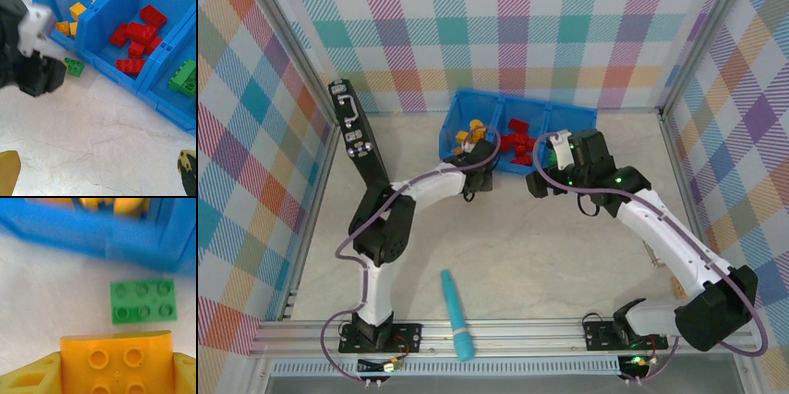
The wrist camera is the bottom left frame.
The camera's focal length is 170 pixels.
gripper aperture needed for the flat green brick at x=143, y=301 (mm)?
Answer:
The flat green brick at x=143, y=301: about 32 millimetres.
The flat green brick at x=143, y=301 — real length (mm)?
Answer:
Roughly 49 millimetres.
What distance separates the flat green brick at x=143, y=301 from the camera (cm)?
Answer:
Approximately 12.6 centimetres.
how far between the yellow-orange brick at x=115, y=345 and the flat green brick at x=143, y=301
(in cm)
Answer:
It comes to 5.7 centimetres.
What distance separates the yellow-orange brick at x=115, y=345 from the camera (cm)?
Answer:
About 7.6 centimetres from the camera.
